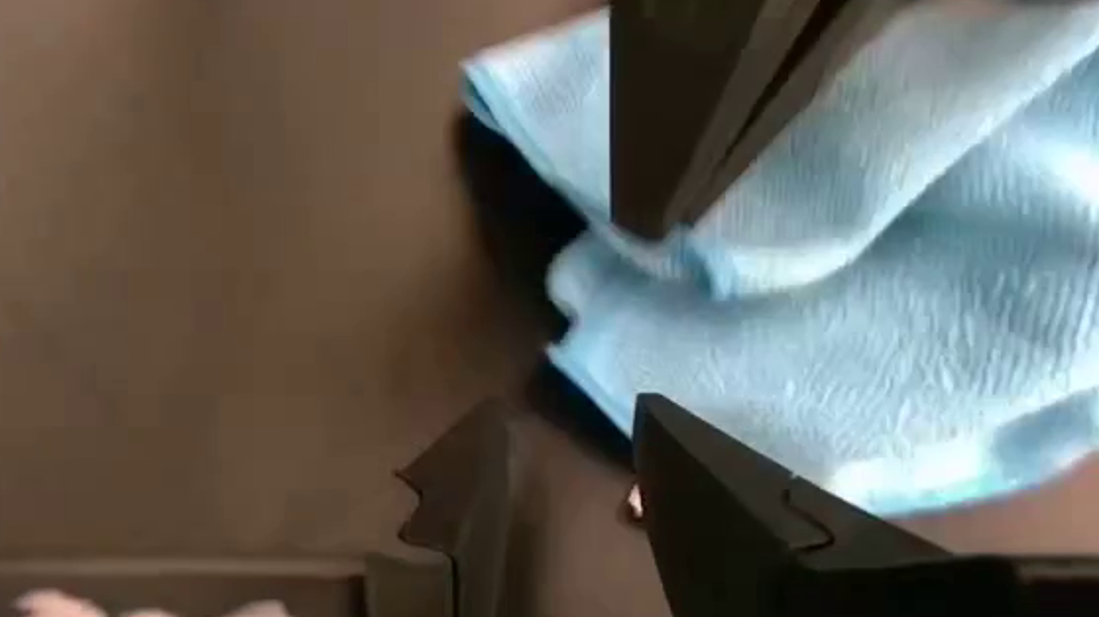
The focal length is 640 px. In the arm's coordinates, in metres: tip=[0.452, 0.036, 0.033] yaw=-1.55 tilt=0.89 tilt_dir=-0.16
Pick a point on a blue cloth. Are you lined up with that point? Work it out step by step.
Blue cloth: pixel (860, 329)
Going straight down, the gripper lands at: (518, 477)
Error right in the image ≈ 0.076 m
Error up in the image ≈ 0.031 m
Image right, in the arm's axes = (cos(yaw), sin(yaw)) = (cos(-1.55), sin(-1.55)) = (0.021, -1.000)
Image up, in the arm's axes = (-sin(yaw), cos(yaw)) = (1.000, 0.021)
Move = error right × image right + error up × image up = 0.076 × (0.021, -1.000) + 0.031 × (1.000, 0.021) = (0.033, -0.075) m
Target = tip + move = (0.452, 0.036) + (0.033, -0.075) = (0.485, -0.039) m
Length of the move = √(0.033² + (-0.075)²) = 0.082 m
Lined up (within 0.02 m)? 0.082 ≥ 0.02, so no
